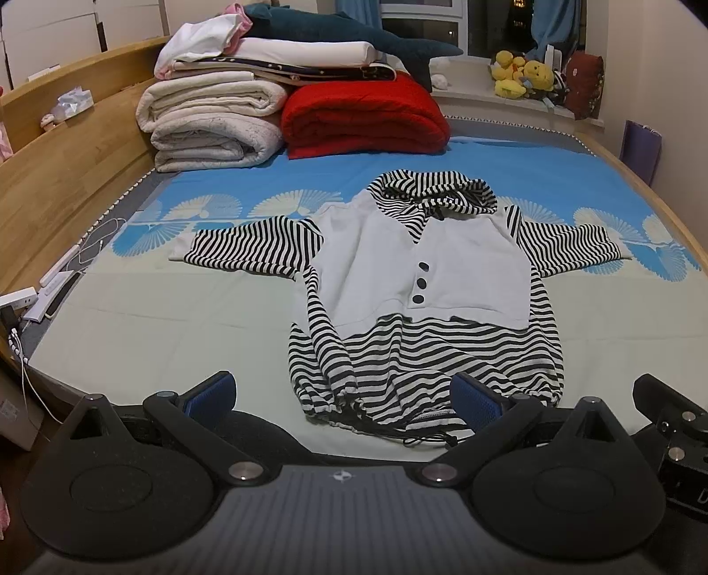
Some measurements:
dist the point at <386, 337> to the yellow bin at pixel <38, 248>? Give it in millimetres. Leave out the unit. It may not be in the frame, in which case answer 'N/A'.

N/A

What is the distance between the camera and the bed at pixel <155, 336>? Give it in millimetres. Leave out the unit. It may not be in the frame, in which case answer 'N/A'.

570

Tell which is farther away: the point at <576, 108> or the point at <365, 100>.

point at <576, 108>

